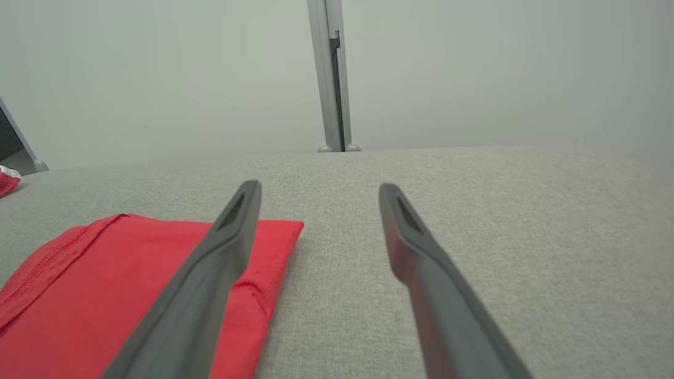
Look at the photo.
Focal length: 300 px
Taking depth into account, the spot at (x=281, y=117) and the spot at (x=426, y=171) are 44.8 centimeters apart.
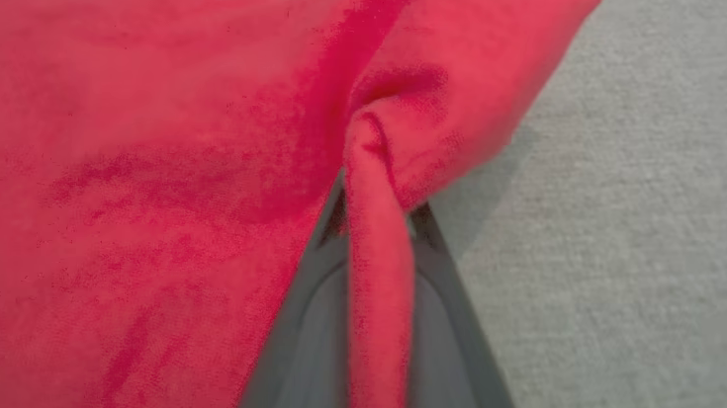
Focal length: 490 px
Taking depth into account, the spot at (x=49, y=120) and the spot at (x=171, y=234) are 6.0 centimeters apart.
